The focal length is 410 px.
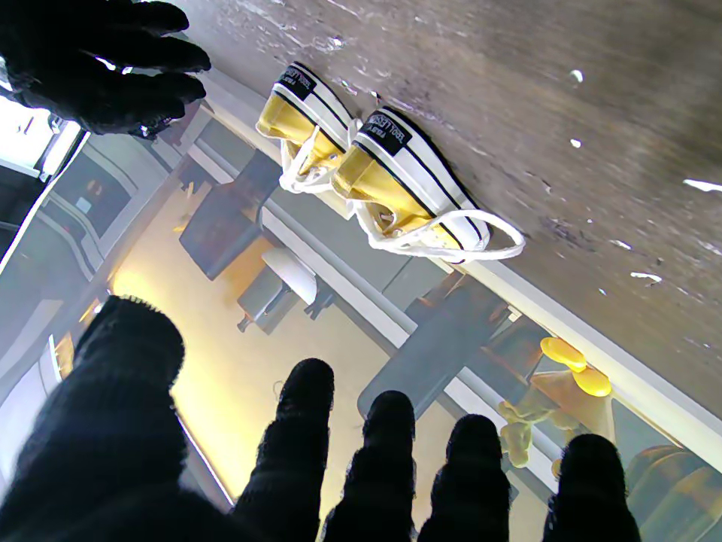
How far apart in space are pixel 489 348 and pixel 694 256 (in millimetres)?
372

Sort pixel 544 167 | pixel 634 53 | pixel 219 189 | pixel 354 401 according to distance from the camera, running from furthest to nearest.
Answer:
1. pixel 219 189
2. pixel 354 401
3. pixel 544 167
4. pixel 634 53

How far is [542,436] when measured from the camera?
1.541 ft

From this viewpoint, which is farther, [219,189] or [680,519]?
[219,189]

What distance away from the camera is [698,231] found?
152 mm

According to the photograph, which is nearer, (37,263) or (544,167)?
(544,167)

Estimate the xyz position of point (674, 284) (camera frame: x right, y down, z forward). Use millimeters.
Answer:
(160, 7, 205)

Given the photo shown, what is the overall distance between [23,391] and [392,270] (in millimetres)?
929

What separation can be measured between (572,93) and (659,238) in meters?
0.084

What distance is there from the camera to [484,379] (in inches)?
20.38

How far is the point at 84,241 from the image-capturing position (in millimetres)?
982

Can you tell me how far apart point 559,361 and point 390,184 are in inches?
13.23

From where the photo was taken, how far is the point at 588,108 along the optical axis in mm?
139

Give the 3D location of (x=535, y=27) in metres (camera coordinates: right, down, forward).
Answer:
(0.052, -0.073, 0.125)

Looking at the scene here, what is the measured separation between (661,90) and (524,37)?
0.044 m

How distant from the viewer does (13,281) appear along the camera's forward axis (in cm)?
108.0

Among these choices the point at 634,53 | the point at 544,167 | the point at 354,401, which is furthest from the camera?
the point at 354,401

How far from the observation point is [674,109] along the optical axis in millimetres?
113

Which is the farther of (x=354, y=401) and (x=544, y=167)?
(x=354, y=401)

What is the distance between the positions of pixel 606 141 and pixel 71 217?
3.930 feet

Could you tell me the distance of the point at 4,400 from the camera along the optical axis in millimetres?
964

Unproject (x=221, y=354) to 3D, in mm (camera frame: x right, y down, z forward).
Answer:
(-242, 147, 712)

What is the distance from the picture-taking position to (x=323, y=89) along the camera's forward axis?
0.371 meters
